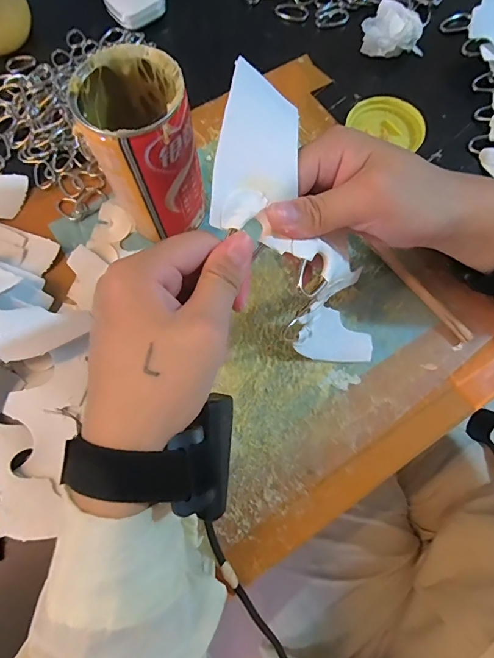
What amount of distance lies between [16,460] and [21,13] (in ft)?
1.35

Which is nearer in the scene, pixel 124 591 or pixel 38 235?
pixel 124 591

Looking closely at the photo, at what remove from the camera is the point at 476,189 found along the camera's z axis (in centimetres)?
22.0

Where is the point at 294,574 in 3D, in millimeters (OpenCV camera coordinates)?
(46, 235, 377)

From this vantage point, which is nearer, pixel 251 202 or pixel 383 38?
pixel 251 202

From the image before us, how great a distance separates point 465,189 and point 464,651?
33.7 centimetres

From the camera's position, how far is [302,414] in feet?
0.92

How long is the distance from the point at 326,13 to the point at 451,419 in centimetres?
39.7

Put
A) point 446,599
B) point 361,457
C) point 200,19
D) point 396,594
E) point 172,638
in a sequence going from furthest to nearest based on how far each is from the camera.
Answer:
point 200,19 → point 396,594 → point 446,599 → point 361,457 → point 172,638

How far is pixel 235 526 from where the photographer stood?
10.37 inches

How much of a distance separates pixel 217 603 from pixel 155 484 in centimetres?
10.4

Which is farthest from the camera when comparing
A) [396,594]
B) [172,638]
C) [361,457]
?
[396,594]

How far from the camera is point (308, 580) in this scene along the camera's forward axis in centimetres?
37.1

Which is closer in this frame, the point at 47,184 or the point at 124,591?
the point at 124,591

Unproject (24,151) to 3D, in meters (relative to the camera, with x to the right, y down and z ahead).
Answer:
(-0.200, -0.159, 0.353)

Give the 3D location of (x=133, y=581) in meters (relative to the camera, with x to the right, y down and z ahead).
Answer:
(-0.051, 0.114, 0.179)

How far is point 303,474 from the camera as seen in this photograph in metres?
0.27

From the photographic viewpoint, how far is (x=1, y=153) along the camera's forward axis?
0.35 m

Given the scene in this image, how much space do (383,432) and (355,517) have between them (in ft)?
0.48

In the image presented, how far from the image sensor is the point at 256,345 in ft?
0.97

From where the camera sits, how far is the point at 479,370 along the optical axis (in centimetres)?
28.4

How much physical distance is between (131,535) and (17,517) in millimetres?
141

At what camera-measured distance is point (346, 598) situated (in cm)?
36.5
